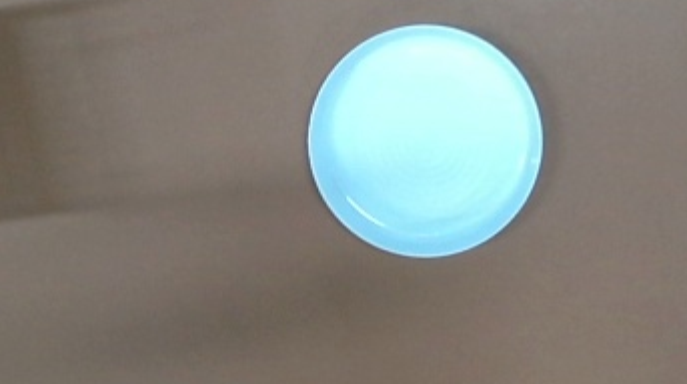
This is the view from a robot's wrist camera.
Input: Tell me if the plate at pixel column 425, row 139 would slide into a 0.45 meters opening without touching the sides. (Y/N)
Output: Y
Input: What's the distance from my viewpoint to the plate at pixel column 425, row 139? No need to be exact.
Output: 62 centimeters
